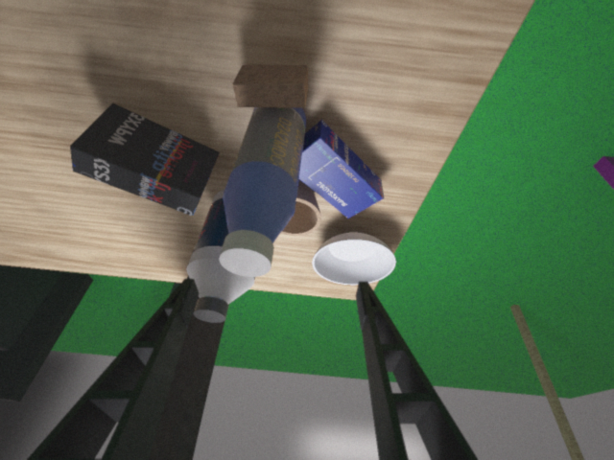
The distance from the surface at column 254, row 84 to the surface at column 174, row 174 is 10.7 cm.
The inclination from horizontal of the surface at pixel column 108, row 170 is 0°.
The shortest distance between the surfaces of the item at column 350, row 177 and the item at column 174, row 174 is 7.0 cm.
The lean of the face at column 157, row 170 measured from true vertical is 0°.
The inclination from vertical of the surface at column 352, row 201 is 90°.
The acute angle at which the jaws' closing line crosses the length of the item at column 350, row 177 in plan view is 44°.
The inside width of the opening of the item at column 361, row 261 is 10.4 cm.
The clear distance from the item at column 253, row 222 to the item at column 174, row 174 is 5.0 cm.
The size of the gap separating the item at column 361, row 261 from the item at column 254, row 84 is 16.9 cm.
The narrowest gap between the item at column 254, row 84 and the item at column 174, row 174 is 7.7 cm.
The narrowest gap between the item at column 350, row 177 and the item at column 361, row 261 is 3.3 cm.
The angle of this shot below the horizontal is 39°.
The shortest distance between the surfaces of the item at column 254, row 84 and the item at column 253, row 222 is 0.5 cm.
